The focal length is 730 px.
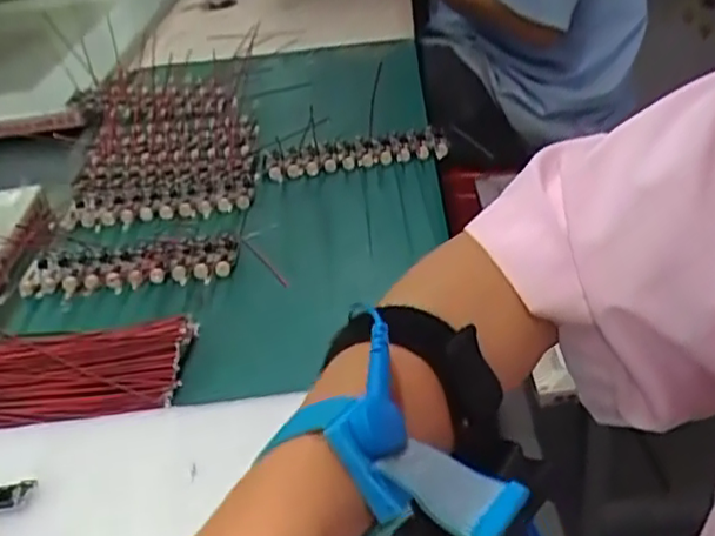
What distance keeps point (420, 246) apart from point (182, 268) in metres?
0.178

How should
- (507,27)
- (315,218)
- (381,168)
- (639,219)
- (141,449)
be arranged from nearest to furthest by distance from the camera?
(639,219) → (141,449) → (315,218) → (381,168) → (507,27)

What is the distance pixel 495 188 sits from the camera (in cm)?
110.9

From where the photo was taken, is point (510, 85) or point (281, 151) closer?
point (281, 151)

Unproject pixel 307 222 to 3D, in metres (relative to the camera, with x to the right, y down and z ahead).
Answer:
(-0.038, -0.035, 0.557)

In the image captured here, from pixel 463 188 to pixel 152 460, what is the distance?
2.571 ft

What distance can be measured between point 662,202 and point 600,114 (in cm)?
91.4

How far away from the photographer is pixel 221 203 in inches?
23.32

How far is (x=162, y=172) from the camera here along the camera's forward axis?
2.198ft

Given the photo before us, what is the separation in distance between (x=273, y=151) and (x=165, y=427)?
32.2 centimetres

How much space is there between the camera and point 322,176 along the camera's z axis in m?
0.616

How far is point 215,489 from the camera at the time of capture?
370mm

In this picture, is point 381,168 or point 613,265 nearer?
point 613,265

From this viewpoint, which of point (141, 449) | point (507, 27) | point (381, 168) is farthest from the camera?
point (507, 27)

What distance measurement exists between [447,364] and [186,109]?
610 millimetres

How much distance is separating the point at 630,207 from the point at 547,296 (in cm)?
4.6

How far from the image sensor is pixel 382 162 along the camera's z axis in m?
0.626

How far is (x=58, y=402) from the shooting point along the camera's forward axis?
16.55 inches

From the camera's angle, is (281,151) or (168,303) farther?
(281,151)

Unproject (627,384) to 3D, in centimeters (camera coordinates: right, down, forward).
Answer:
(11.4, 4.9, 30.8)

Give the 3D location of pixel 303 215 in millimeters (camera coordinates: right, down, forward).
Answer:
(-41, -41, 566)

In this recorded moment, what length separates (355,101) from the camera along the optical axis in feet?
2.745

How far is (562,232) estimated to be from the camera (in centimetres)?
28.4
